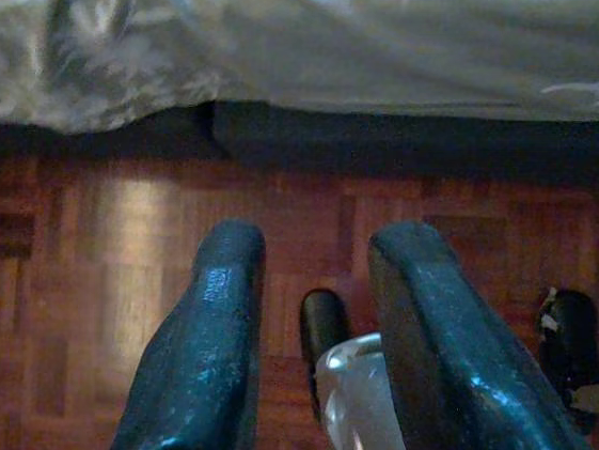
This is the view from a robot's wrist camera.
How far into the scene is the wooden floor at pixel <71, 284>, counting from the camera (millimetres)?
roughly 697 millimetres
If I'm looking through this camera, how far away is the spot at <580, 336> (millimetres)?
roughly 630 millimetres
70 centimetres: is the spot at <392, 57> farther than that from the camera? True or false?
false
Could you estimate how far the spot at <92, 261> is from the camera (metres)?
roughly 0.695 metres
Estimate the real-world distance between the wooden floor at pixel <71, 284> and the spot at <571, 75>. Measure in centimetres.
roughly 72.9 centimetres
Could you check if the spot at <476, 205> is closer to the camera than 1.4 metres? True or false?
true
